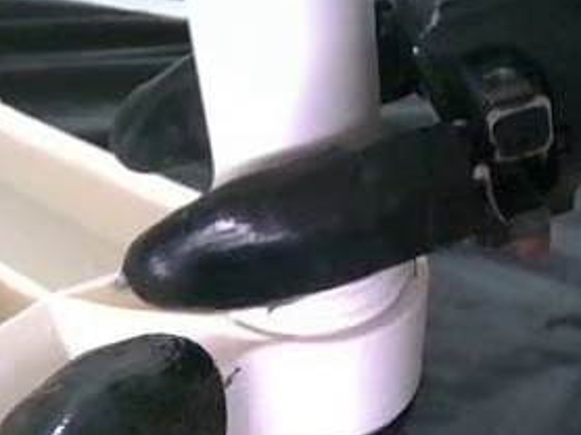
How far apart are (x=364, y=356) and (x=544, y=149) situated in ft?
0.285

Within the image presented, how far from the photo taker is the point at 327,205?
5.92 inches

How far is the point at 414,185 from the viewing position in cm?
15.4

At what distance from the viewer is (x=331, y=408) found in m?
0.230

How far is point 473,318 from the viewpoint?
287mm

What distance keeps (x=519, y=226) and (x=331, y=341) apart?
0.223 feet

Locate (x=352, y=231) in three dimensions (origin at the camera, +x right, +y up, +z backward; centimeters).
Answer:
(1.1, -0.3, -15.1)

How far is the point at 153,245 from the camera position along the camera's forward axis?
0.156m

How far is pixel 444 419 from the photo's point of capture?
9.86 inches

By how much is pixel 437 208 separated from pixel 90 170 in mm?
154

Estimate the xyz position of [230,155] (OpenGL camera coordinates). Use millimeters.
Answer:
(-12, 12, -177)

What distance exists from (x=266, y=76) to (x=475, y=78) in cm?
4.0

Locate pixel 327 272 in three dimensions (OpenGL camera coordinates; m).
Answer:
(0.007, -0.011, -0.156)

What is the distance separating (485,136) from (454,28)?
21 millimetres

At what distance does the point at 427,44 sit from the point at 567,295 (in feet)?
0.539

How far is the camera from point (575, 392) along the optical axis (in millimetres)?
252

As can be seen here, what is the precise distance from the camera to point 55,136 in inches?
11.66

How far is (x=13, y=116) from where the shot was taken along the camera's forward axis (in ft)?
1.032
